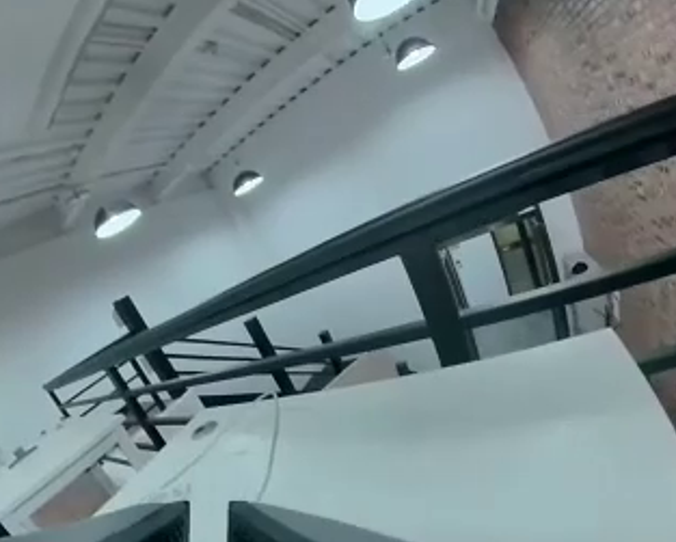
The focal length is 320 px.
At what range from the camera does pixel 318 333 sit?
16.066 feet

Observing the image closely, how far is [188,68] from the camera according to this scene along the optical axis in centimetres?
284.5

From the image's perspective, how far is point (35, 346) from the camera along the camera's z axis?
2.491 m

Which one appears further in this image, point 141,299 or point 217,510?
point 141,299

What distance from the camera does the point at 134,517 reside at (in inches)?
2.51

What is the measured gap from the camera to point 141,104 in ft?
7.955

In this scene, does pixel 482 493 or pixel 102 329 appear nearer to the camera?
pixel 482 493

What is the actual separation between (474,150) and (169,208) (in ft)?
14.644

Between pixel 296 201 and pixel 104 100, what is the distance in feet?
10.973

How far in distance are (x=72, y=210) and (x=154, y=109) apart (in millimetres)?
1525

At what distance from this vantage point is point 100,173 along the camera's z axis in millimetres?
2925

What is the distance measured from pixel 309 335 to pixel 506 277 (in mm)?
2972

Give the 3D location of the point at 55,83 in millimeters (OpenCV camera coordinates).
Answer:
(-1626, -1341, 1486)

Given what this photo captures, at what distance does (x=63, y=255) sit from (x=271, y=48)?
3.498 meters

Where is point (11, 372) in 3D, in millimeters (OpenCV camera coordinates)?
(-3401, 953, 2177)

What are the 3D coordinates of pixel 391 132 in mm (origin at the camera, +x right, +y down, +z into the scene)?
(810, -1923, 4780)

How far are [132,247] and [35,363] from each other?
2101 mm

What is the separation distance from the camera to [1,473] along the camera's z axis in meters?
0.699

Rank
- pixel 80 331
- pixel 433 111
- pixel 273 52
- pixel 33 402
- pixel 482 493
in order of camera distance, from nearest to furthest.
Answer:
pixel 482 493 < pixel 33 402 < pixel 80 331 < pixel 273 52 < pixel 433 111

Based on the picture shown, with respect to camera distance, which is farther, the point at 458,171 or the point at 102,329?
the point at 458,171

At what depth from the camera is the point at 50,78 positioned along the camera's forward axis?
4.785 feet

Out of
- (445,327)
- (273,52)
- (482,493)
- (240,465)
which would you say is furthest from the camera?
(273,52)

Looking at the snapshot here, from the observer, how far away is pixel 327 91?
15.892ft
